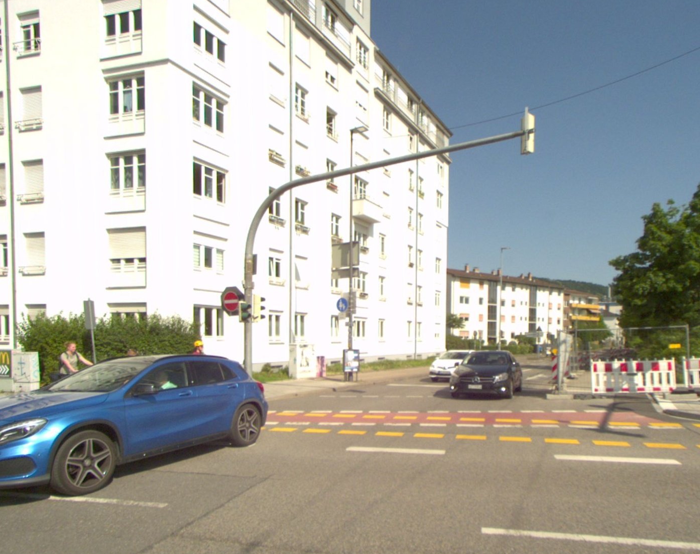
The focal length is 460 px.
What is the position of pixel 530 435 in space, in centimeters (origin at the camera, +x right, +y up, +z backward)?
(340, -296, -814)

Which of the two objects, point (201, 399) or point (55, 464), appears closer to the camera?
point (55, 464)

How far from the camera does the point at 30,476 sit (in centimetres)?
425

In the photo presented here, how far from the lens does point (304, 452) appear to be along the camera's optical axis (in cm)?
711

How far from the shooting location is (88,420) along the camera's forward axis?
16.1 feet

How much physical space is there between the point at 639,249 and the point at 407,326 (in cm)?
1567

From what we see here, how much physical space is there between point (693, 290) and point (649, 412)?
2050 cm

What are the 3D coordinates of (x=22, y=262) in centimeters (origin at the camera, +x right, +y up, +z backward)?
(-1298, 45, -1898)

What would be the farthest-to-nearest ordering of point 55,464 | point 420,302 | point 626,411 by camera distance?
point 420,302
point 626,411
point 55,464

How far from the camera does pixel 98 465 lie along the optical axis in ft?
16.1

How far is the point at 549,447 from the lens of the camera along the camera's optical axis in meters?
7.17

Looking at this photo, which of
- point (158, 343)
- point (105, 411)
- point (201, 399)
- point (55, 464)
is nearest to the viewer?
point (55, 464)

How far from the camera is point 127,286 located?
17.8 meters

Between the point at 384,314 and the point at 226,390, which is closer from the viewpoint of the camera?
the point at 226,390

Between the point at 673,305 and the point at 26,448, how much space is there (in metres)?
31.0

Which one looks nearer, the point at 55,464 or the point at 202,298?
the point at 55,464

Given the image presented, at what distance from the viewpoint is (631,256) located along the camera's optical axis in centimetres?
2877

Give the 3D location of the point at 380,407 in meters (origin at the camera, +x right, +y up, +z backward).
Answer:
(0.86, -3.64, -12.37)

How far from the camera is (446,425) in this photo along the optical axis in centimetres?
939

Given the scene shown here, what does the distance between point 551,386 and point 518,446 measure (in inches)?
505

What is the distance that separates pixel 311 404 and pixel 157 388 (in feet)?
24.4

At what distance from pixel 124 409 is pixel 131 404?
0.37ft

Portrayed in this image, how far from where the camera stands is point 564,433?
8.21 meters
